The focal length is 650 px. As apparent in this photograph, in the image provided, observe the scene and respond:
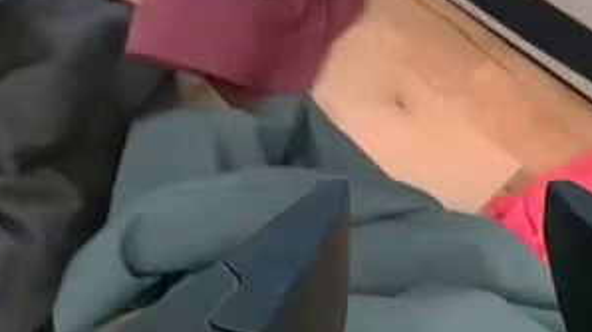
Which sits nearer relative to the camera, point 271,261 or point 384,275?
point 271,261

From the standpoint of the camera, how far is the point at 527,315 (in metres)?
0.286

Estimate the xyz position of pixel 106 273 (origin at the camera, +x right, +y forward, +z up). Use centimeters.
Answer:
(-9.3, 34.6, -5.3)

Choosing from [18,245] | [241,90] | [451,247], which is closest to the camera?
[451,247]

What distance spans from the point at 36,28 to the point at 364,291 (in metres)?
0.258

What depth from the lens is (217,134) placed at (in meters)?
0.398

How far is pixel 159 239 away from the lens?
1.124ft

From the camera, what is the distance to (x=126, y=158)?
42.5cm

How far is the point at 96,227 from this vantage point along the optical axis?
1.373 feet

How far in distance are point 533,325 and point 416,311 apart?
0.241 feet

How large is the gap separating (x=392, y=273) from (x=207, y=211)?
0.099 metres

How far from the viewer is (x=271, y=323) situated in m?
0.064

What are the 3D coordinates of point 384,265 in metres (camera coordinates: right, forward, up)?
(0.045, 0.325, -0.049)

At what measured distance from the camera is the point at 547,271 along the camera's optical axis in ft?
1.014

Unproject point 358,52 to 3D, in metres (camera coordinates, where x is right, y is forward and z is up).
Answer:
(0.045, 0.448, 0.080)

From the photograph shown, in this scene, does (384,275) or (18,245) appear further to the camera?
(18,245)

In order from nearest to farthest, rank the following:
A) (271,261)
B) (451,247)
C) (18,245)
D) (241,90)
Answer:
(271,261)
(451,247)
(18,245)
(241,90)

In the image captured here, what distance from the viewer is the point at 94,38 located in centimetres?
41.9

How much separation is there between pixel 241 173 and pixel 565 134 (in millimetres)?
198

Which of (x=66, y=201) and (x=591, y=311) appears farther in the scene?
(x=66, y=201)

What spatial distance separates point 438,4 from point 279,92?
0.128 meters

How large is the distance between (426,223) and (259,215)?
0.283 ft

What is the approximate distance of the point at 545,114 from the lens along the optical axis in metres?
0.388
